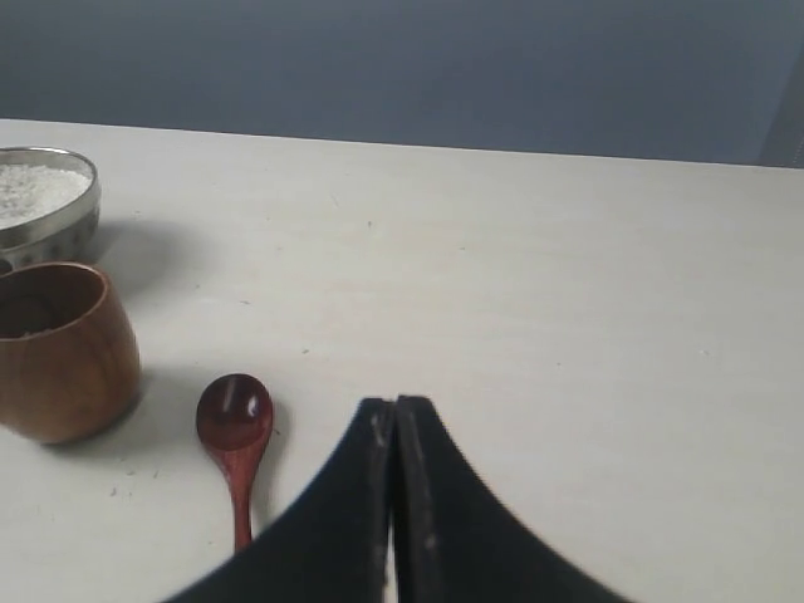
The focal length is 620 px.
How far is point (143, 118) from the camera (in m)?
0.922
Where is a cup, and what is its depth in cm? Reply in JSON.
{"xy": [57, 358], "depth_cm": 29.7}
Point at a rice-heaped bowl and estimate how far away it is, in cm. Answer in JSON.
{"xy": [64, 234], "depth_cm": 42.5}
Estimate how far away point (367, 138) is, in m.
0.925
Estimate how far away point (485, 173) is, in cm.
62.5
